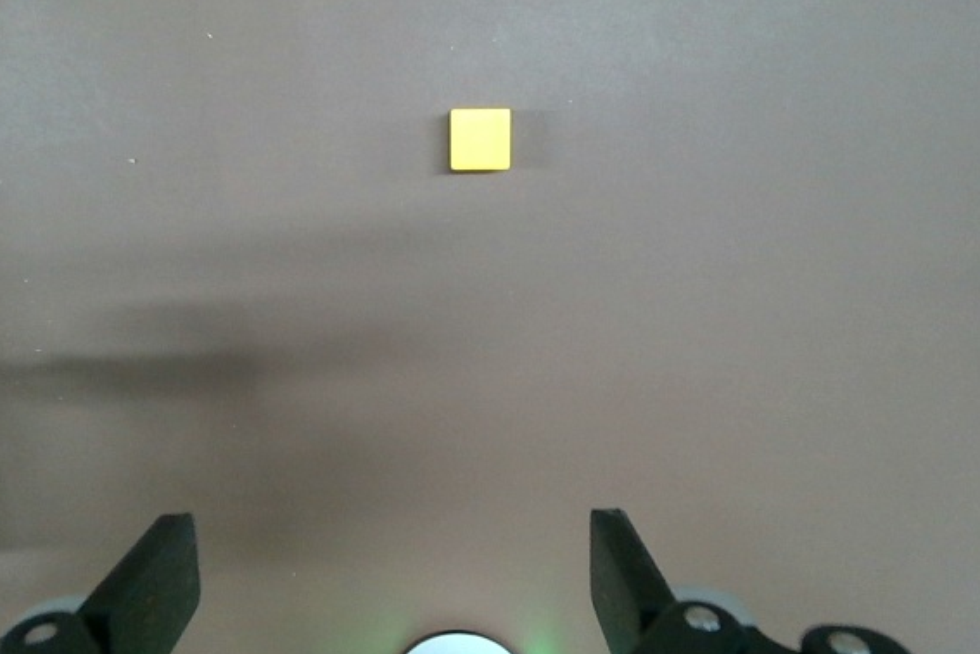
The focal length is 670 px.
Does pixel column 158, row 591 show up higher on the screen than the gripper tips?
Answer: No.
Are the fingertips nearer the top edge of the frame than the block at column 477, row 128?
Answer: No.
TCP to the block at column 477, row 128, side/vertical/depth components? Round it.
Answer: Right 5 cm; up 14 cm; forward 41 cm.
